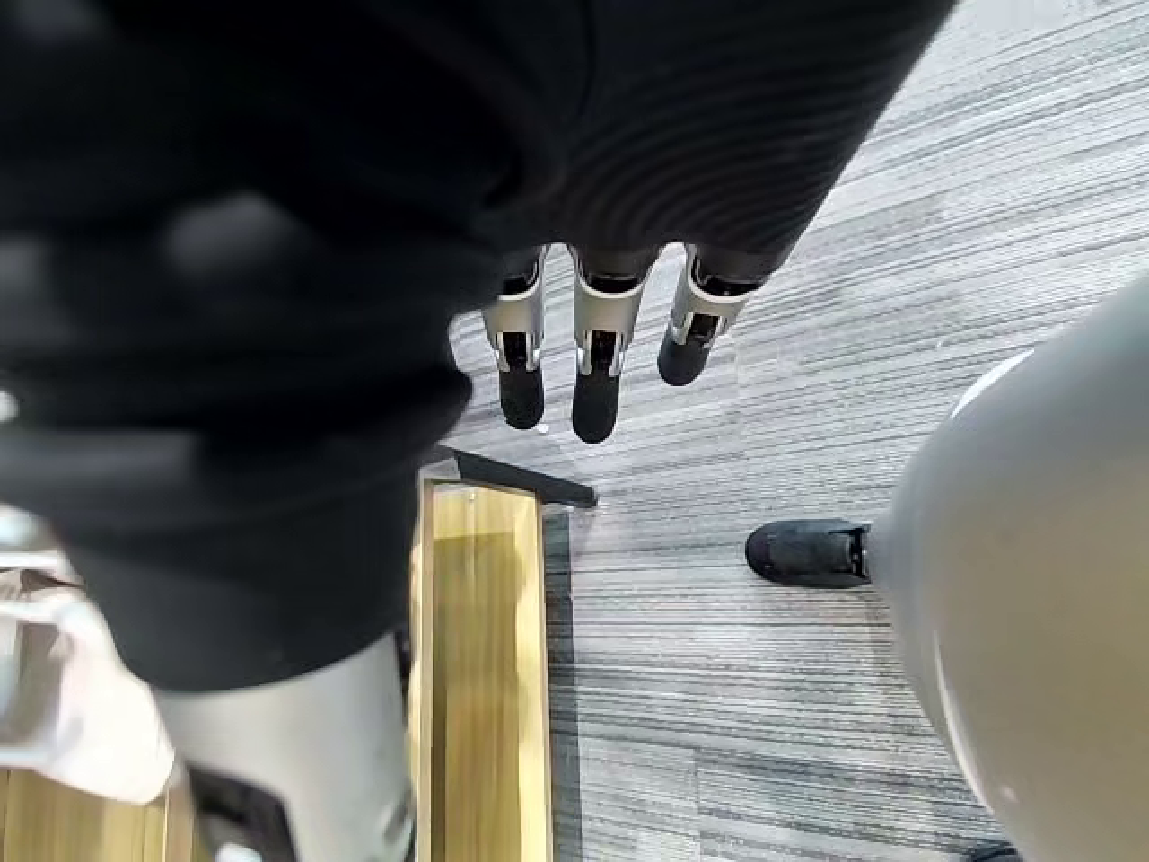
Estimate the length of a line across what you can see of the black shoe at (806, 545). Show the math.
Actual size ≈ 6.3 cm
Edge pixels: (806, 519), (806, 586)
Size in the image = 586 − 519 = 67 px
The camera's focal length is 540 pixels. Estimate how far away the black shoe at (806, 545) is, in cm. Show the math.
Distance from the camera = focal length × actual size / size in the image = 540 × 6.3 / 67 = 50.8 cm
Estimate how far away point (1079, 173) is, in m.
0.476
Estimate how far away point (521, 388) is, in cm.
15.1
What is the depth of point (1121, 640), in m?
0.118
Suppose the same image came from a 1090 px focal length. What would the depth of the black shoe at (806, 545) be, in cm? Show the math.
Distance from the camera = focal length × actual size / size in the image = 1090 × 6.3 / 67 = 102.5 cm
